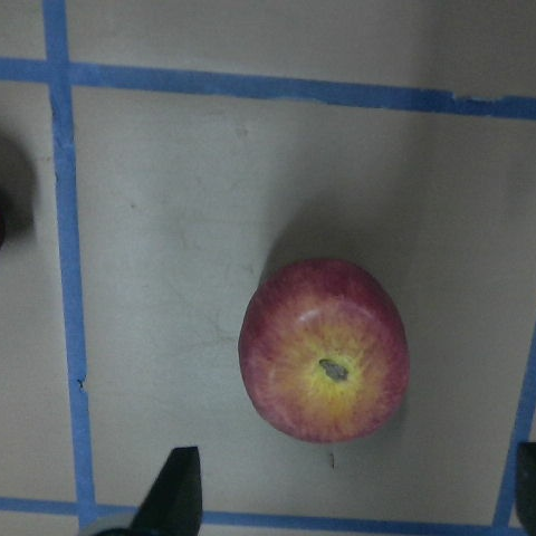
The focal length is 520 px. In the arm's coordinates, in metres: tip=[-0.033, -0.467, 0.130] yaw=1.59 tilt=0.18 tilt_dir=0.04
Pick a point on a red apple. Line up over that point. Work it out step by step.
Red apple: at (323, 337)
Spot straight below the gripper: (345, 379)
Gap right in the picture ≈ -0.009 m
Gap up in the picture ≈ 0.018 m
Picture right, in the arm's axes = (cos(yaw), sin(yaw)) = (cos(1.59), sin(1.59)) = (-0.019, 1.000)
Picture up, in the arm's axes = (-sin(yaw), cos(yaw)) = (-1.000, -0.019)
Move = gap right * picture right + gap up * picture up = -0.009 * (-0.019, 1.000) + 0.018 * (-1.000, -0.019) = (-0.018, -0.009) m
New position = tip + move = (-0.033, -0.467) + (-0.018, -0.009) = (-0.051, -0.476) m
Distance to move = sqrt((-0.018)^2 + (-0.009)^2) = 0.02012 m
Already lined up (within 0.02 m)? 0.02012 >= 0.02, so no
